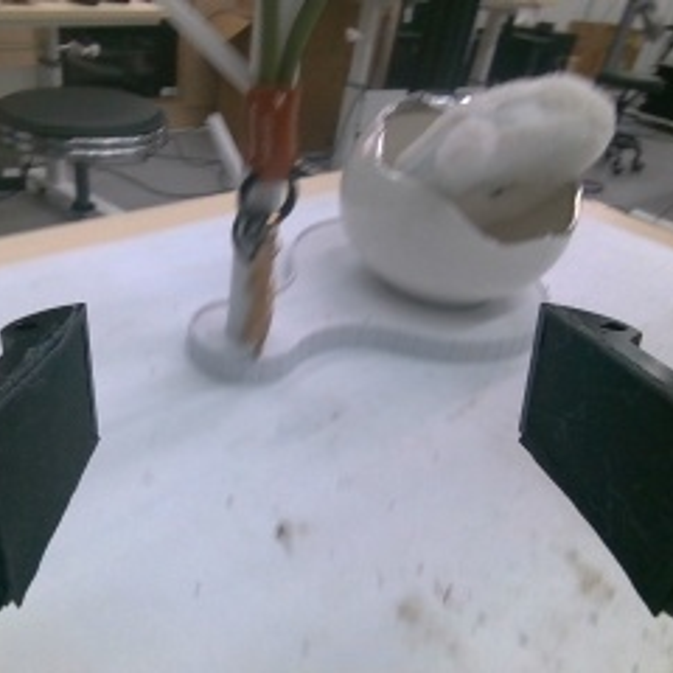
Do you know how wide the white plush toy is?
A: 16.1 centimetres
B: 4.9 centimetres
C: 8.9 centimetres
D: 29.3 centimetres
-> C
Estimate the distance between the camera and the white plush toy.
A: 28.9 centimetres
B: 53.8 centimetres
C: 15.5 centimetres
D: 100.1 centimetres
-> A
